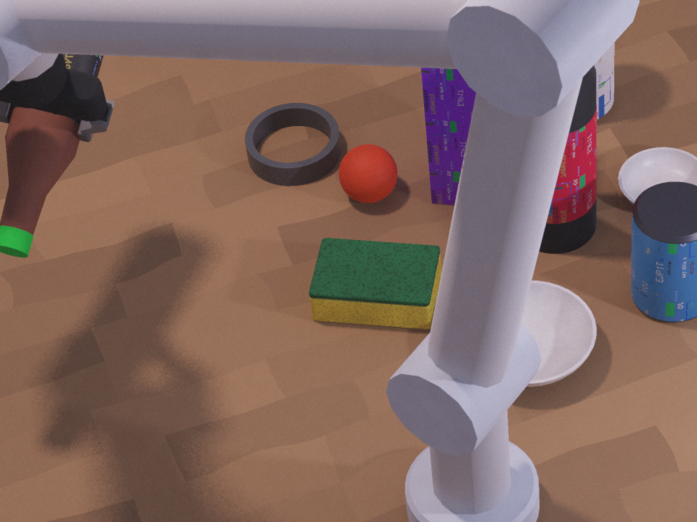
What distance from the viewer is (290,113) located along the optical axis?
2.08 meters

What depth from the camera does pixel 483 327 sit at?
1.52 m

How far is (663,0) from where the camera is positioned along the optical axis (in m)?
2.17

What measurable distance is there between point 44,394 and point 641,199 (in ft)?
1.81

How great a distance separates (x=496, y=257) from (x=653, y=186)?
0.42 metres

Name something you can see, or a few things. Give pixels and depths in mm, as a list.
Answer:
- ball (368, 173): 1969 mm
- sponge (375, 283): 1888 mm

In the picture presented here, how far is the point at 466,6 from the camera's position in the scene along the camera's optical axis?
1273 millimetres

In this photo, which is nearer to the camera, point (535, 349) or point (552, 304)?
point (535, 349)

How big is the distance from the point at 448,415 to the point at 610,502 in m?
0.23

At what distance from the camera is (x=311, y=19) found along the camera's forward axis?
1353mm

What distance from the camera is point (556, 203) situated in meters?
1.90

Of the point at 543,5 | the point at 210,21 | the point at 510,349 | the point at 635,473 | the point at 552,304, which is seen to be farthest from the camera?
the point at 552,304

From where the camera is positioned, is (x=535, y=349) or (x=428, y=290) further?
(x=428, y=290)

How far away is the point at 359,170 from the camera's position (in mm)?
1970

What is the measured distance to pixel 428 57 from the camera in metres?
1.33

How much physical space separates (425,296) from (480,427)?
298 millimetres

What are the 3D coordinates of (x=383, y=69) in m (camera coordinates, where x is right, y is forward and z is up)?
(0.035, 2.136, 0.193)

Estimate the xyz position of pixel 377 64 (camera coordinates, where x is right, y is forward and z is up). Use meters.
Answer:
(0.018, 1.365, 0.126)
